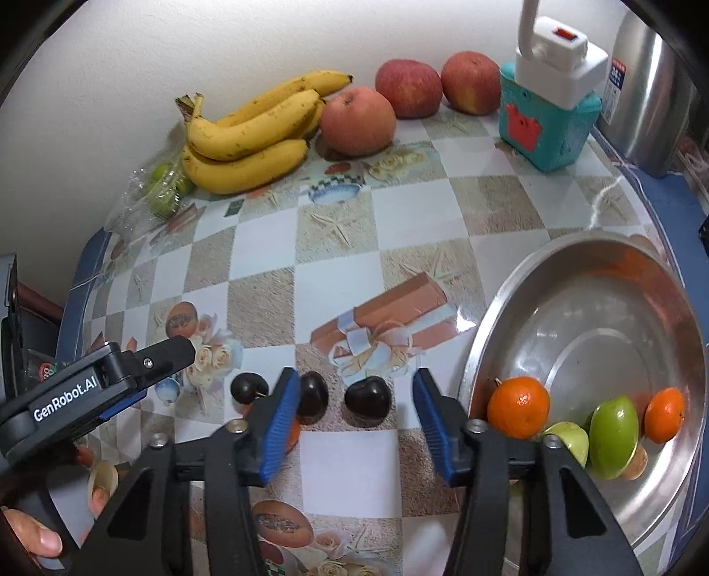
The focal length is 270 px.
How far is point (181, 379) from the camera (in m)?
0.203
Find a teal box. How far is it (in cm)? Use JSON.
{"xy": [545, 129], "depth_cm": 14.0}
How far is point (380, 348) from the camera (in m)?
0.168
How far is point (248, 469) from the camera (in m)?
0.062
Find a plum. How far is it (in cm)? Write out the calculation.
Pixel: (367, 398)
Opposite edges: (350, 412), (390, 392)
Size in the image = sqrt((390 - 350)**2 + (412 - 392)**2) = 45 px
True size ~ 2.5 cm
Depth = focal length * true size / size in the image = 270 * 2.5 / 45 = 15.0 cm
